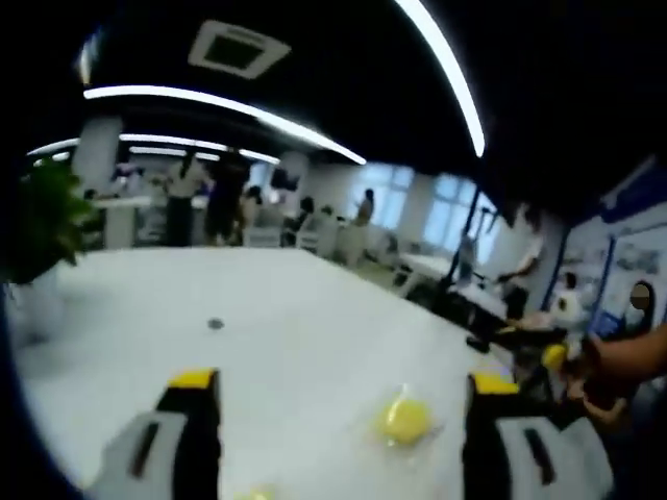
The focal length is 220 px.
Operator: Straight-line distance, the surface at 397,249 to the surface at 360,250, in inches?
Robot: Somewhere around 32.2 in.
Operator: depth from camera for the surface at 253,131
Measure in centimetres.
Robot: Looks like 401.7 cm.
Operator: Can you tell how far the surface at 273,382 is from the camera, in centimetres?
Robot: 30.6 cm from the camera.
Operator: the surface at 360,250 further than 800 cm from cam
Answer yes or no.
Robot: No
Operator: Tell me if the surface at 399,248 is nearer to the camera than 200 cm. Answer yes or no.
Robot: No
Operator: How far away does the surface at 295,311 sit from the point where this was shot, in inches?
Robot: Roughly 21.7 in.
